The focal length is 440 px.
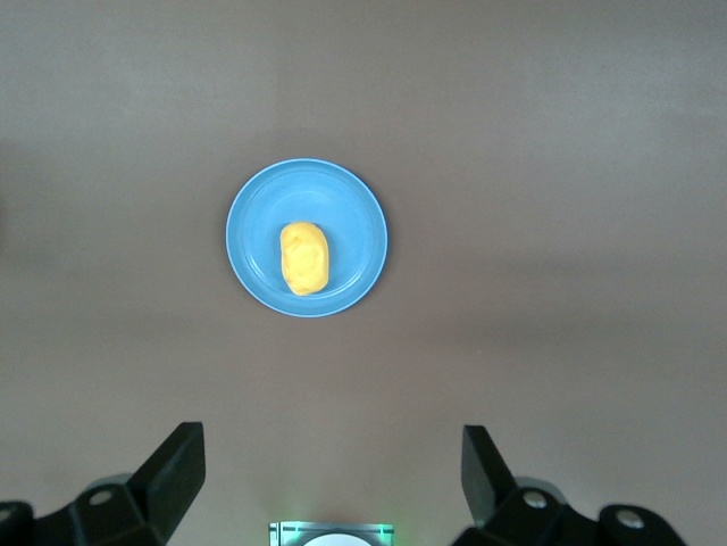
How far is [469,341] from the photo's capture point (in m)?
0.60

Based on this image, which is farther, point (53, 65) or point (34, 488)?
point (34, 488)

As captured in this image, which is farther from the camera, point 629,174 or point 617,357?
point 617,357

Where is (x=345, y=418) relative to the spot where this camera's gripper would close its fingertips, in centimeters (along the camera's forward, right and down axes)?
(47.0, -1.9, 14.7)

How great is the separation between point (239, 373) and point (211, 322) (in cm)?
8.3

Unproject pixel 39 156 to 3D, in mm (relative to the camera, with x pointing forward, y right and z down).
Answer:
(535, -402, -145)

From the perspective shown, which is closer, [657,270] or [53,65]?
[53,65]

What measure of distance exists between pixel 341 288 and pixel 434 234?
13.8 centimetres

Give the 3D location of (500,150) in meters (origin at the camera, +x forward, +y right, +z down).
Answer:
(0.539, 0.165, -0.152)

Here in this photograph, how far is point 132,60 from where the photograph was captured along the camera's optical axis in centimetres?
50.8

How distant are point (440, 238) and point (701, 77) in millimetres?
360

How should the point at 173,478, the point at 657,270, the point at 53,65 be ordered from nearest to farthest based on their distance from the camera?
the point at 173,478 < the point at 53,65 < the point at 657,270

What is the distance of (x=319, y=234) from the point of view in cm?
53.4

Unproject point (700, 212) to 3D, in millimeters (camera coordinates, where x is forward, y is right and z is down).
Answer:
(561, 430, -81)

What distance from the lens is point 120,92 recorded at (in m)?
0.52

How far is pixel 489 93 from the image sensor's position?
52.1cm

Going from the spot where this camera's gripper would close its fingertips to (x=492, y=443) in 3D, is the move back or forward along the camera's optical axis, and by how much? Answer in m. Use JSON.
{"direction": "back", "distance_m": 0.031}

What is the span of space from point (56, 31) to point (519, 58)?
1.757ft

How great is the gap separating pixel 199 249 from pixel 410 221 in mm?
275

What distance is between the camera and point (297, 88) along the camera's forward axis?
518mm

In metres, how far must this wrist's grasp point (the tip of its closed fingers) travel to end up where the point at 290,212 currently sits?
0.42

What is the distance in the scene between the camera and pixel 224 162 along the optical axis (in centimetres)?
53.9

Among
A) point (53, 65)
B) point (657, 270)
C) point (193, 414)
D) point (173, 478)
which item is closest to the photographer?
point (173, 478)

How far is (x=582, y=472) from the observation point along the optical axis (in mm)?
658

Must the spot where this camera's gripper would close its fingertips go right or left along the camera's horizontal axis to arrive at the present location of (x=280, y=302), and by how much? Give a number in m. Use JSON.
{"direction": "left", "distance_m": 0.101}

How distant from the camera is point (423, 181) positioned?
0.55m

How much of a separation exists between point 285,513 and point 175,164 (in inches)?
21.11
